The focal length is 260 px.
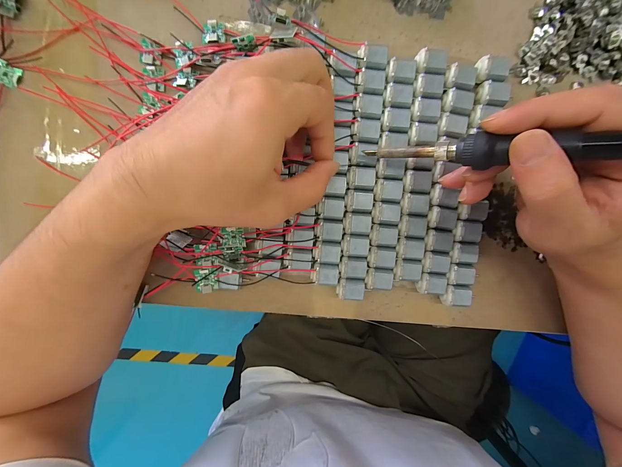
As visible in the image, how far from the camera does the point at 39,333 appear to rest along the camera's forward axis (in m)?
0.168

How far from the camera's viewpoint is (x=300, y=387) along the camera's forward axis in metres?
0.350

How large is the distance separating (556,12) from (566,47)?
3.1 centimetres

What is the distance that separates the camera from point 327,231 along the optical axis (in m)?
0.222

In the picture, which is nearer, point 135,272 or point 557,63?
point 135,272

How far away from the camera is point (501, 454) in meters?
0.839

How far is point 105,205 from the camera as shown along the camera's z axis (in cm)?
13.2

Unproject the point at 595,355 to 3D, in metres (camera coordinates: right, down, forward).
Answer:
(0.241, 0.103, 0.222)

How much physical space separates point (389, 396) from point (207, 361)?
0.918 m

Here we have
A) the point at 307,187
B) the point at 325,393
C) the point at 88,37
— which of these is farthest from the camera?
the point at 325,393

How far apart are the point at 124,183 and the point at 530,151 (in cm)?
20.3

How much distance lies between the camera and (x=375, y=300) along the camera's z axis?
24.6 cm

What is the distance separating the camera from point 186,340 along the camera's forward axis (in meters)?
1.038

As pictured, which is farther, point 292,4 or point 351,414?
point 351,414

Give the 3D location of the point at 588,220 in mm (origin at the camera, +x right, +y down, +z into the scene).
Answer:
(143, -7, 135)

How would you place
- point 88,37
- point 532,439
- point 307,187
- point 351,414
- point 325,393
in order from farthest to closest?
point 532,439 → point 325,393 → point 351,414 → point 88,37 → point 307,187

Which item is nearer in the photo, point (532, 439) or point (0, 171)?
point (0, 171)

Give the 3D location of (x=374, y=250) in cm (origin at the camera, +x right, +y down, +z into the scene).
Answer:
(5.5, 1.4, 22.7)

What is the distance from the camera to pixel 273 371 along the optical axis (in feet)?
1.239

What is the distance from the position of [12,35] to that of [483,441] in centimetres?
140.1

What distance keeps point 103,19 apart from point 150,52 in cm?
4.1

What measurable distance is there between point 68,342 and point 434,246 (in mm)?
288

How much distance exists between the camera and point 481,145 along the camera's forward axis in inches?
5.97
